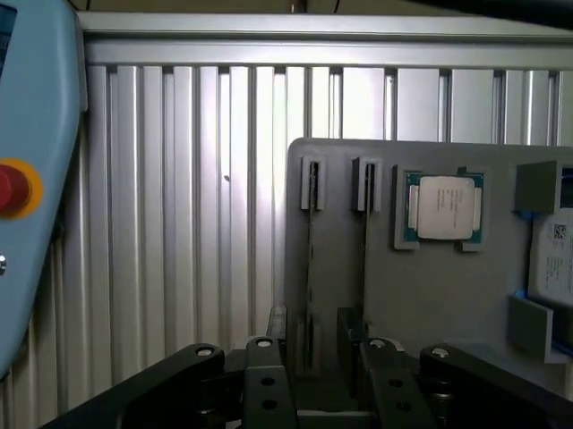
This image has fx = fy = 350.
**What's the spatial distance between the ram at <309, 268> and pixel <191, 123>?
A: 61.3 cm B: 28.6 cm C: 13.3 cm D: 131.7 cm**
C

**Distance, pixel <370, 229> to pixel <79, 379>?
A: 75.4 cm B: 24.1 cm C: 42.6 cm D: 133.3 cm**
B

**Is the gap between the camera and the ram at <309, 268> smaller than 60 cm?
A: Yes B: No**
A

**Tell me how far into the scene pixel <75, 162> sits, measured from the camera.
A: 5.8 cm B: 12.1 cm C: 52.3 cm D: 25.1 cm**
D

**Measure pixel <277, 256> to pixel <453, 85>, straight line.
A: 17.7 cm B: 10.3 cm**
A

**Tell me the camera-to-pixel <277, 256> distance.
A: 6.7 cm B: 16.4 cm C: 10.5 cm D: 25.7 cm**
D

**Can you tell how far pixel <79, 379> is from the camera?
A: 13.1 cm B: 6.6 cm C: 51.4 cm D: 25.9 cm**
D

